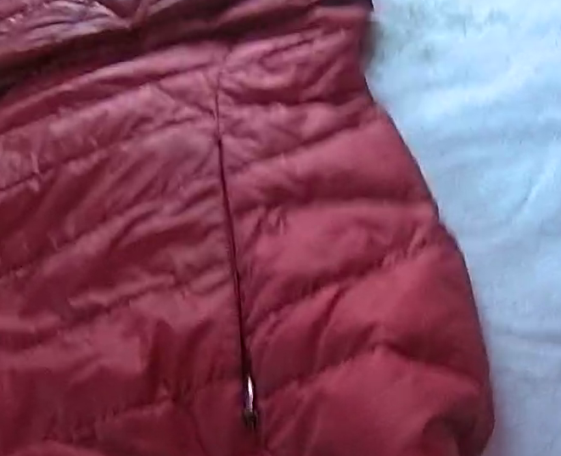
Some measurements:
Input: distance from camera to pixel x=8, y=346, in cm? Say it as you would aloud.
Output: Twenty-one centimetres.
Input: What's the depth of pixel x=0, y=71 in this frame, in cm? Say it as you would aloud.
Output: Thirty-seven centimetres.
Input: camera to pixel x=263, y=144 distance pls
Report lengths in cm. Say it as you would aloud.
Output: Twenty-six centimetres.
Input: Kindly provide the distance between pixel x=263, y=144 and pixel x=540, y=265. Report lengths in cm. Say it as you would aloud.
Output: Twelve centimetres.
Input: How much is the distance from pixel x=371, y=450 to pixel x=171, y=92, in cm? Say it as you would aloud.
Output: Twenty-two centimetres.
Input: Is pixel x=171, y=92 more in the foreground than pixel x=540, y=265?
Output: No.
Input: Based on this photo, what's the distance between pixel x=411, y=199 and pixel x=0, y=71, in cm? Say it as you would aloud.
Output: Twenty-eight centimetres.
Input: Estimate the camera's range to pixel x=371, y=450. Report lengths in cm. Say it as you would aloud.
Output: Fourteen centimetres.
